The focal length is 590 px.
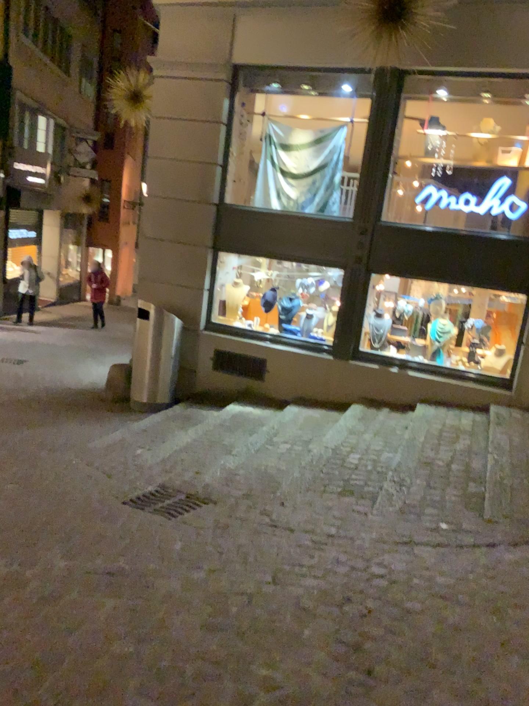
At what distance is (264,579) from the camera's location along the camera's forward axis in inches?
104

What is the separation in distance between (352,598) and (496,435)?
2.67 m

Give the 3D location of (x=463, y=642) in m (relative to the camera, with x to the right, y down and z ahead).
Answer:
(0.75, 1.12, 2.20)

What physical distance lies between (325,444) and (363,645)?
2.54 meters

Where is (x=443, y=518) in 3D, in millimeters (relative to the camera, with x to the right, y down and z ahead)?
(1034, 994, 3367)

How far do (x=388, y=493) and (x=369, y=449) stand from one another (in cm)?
79

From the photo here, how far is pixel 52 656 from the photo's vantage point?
2.02 meters

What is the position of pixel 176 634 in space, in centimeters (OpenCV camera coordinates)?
(-32, 107, 218)

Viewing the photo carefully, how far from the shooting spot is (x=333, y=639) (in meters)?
2.20

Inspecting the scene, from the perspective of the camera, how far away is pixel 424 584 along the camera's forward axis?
2645mm

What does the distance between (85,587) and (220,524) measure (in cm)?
94

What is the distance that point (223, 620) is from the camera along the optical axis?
7.52 feet

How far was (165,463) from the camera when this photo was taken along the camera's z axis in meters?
4.32

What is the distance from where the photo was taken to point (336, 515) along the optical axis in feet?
11.3

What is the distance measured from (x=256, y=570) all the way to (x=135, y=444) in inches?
90.0

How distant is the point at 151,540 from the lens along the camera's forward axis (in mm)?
3023

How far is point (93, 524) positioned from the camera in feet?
10.5
